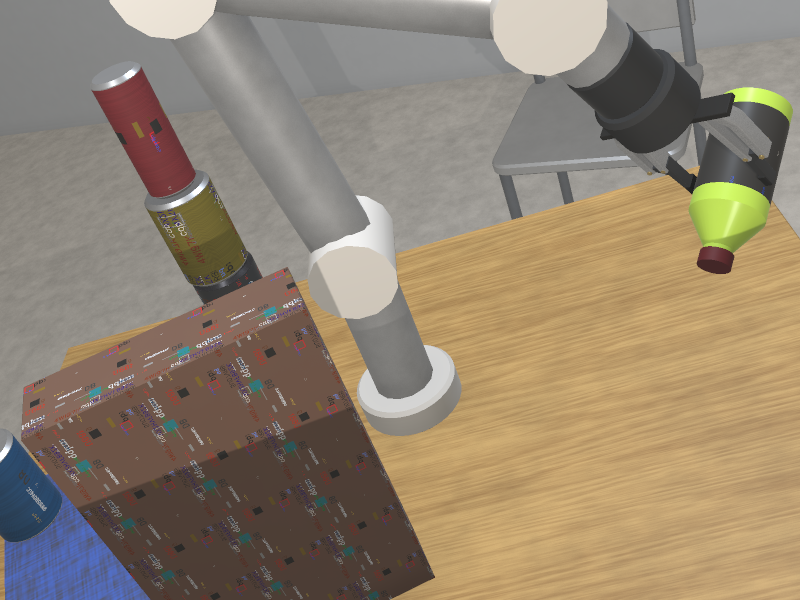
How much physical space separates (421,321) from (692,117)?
1.438 ft

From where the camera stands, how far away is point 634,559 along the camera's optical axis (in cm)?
75.3

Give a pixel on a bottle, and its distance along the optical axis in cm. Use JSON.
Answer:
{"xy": [735, 184], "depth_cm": 80.5}

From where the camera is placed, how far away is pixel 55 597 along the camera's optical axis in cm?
92.0

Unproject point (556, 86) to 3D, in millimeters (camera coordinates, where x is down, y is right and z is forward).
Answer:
(-546, 400, 2342)

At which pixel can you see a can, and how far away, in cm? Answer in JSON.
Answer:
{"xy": [199, 232], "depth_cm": 96.3}

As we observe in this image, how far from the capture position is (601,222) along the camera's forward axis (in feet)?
3.689

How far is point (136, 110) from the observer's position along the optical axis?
89.1 cm

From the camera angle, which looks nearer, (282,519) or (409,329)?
(282,519)

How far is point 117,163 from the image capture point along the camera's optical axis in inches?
160.12

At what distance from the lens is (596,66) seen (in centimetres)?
69.5

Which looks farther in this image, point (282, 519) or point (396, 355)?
point (396, 355)

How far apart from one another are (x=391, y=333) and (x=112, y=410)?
0.336 metres

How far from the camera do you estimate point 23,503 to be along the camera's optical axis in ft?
3.190

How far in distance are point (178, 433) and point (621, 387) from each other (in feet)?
1.504

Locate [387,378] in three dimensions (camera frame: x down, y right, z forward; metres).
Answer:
(0.079, -0.013, 0.922)

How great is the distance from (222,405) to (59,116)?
438.1 cm

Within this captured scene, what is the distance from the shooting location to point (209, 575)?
0.714 metres

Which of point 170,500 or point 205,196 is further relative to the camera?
point 205,196
